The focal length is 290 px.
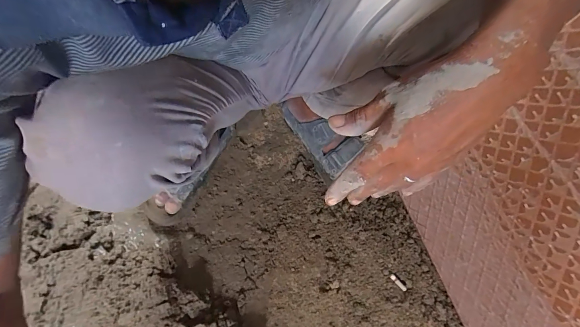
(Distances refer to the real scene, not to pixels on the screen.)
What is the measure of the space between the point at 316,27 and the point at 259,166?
319mm

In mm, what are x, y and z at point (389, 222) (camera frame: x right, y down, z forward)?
(190, 112, 553)

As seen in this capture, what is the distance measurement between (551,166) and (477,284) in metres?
0.214

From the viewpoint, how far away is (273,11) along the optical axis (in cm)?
26.0

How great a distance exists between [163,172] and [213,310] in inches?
12.75

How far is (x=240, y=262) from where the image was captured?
21.05 inches

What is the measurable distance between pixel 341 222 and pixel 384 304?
0.155 metres

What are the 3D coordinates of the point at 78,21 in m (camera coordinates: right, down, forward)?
(-0.125, -0.084, 0.172)

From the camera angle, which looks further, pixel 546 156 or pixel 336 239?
pixel 336 239

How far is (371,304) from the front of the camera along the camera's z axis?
50.4 cm

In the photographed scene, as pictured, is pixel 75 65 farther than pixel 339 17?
No

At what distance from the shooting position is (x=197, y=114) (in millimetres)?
285

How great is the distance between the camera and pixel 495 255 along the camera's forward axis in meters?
0.434

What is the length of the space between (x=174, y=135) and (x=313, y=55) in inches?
9.91

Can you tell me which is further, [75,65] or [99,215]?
[99,215]

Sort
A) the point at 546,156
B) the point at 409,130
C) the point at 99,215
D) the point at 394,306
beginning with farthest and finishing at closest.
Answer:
the point at 99,215, the point at 394,306, the point at 546,156, the point at 409,130

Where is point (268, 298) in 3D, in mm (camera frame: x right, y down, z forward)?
(-38, 238, 515)

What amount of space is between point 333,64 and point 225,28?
192mm

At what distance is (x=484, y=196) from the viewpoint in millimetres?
437

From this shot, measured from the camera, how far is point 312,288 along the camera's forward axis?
521mm

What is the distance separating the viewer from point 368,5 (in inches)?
13.82

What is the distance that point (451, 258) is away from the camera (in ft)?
1.629

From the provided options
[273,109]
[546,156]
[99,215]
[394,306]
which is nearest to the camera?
[546,156]
